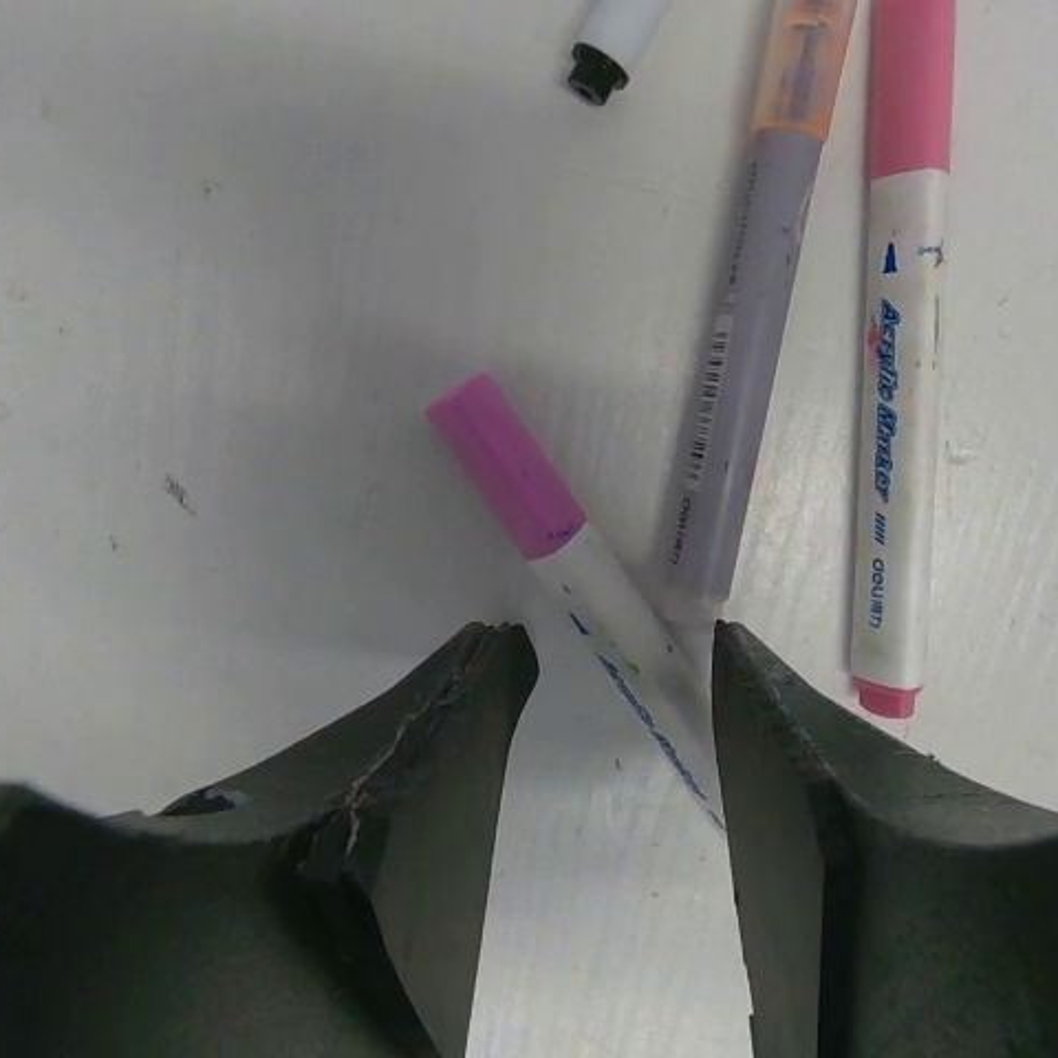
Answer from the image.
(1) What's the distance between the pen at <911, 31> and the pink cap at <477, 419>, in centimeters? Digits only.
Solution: 9.1
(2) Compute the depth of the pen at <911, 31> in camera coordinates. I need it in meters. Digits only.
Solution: 0.133
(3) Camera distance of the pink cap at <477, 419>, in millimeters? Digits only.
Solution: 140
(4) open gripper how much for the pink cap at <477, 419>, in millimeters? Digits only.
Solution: 12
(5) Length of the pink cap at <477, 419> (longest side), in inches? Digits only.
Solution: 1.2
